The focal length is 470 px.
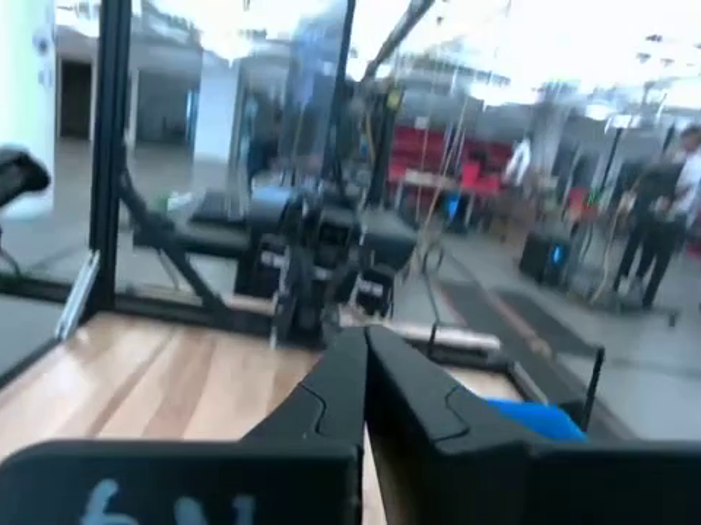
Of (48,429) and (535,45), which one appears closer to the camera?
(48,429)

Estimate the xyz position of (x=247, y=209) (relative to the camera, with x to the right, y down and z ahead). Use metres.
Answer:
(-0.278, -0.143, 1.255)

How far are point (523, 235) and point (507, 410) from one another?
14.455ft

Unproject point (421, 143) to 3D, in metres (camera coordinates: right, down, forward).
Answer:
(0.649, -1.107, 4.460)

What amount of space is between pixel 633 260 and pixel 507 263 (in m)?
1.129

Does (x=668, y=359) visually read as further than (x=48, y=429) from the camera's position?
Yes

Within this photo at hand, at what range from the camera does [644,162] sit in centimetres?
443.1

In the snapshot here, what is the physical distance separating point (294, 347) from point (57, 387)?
371 millimetres

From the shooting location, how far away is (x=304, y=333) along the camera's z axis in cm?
85.0

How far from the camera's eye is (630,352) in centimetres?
375.3

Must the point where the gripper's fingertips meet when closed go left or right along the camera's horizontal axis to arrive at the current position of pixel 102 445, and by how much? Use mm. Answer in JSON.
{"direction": "left", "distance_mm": 21}

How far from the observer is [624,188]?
4.487m

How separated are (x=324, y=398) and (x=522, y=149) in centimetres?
482.1

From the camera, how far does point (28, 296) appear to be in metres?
0.803

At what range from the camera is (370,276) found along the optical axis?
663 mm

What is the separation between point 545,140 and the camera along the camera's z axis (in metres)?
4.467

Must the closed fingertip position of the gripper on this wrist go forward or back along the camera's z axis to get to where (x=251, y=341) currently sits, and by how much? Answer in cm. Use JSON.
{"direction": "forward", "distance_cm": 70.5}

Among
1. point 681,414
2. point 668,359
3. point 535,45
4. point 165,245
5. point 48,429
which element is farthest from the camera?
point 535,45

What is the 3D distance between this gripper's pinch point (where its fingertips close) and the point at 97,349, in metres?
0.708

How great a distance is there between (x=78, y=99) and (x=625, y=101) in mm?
4851

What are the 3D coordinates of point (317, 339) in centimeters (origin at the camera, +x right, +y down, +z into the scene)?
(-6.0, 13.6, 84.0)

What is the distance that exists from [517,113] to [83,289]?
14.426 ft

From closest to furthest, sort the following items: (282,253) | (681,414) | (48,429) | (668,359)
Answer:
1. (48,429)
2. (282,253)
3. (681,414)
4. (668,359)

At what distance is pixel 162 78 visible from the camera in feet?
12.408

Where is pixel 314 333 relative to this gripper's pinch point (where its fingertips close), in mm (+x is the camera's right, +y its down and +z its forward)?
(-69, 108, 740)

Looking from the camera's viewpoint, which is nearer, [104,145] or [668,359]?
[104,145]

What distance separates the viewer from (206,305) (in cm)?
89.5
